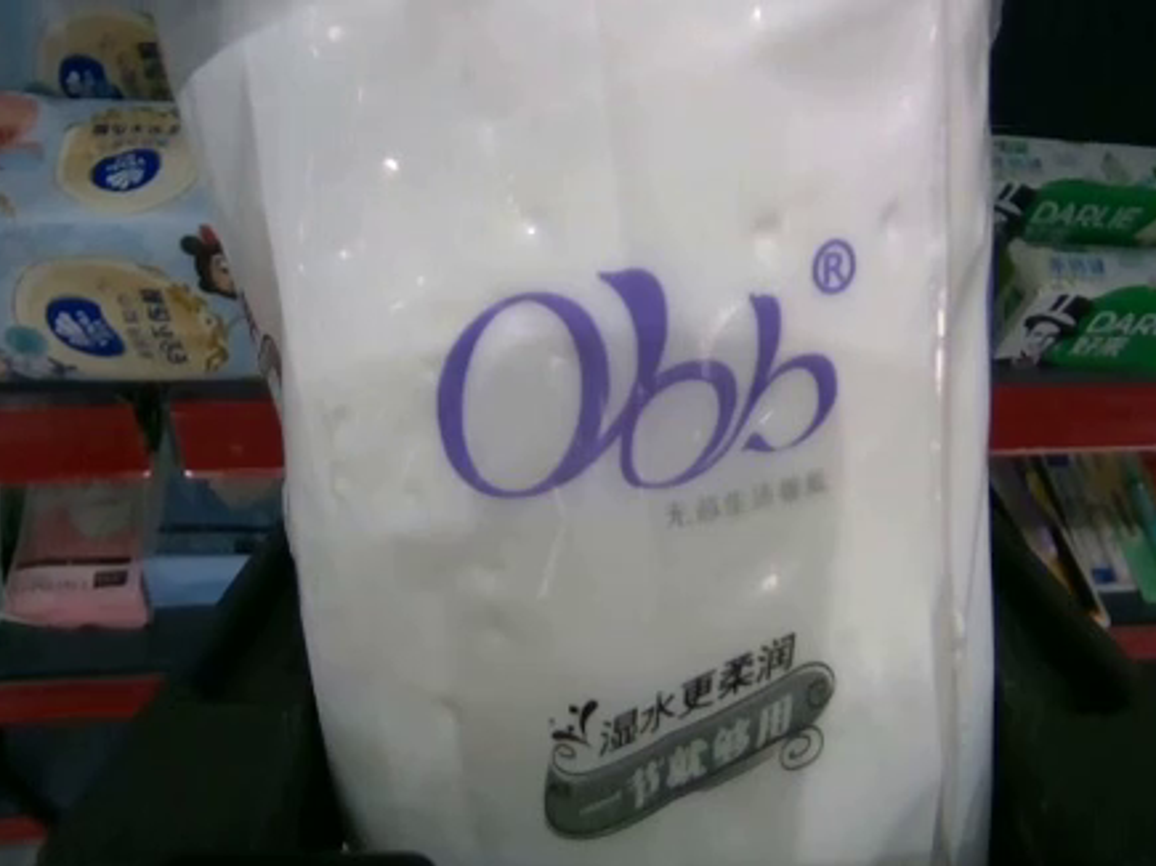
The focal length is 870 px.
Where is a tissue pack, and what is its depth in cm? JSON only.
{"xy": [17, 208], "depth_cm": 30.4}
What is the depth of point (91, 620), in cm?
73.8
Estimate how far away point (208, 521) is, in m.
0.763
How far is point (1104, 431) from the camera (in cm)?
44.0
